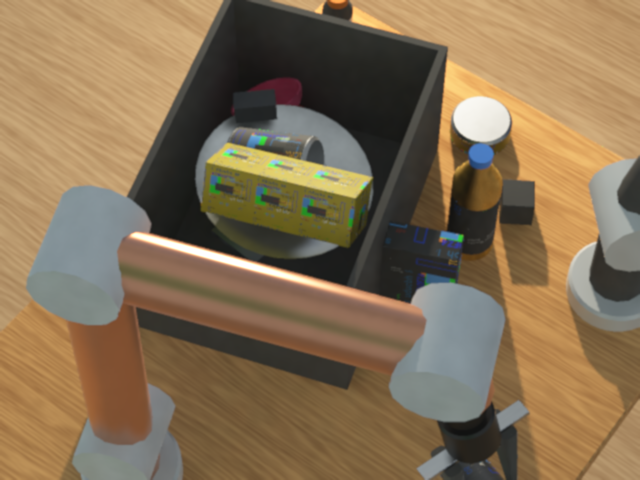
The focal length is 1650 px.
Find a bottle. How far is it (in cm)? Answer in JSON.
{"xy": [475, 202], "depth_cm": 208.2}
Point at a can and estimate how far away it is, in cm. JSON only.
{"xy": [480, 124], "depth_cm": 227.7}
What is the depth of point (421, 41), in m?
2.118
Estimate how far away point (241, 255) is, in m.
2.195
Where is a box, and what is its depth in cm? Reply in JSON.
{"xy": [286, 194], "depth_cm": 197.2}
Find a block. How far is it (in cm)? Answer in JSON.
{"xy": [517, 202], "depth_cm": 219.5}
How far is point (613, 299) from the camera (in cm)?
211.9
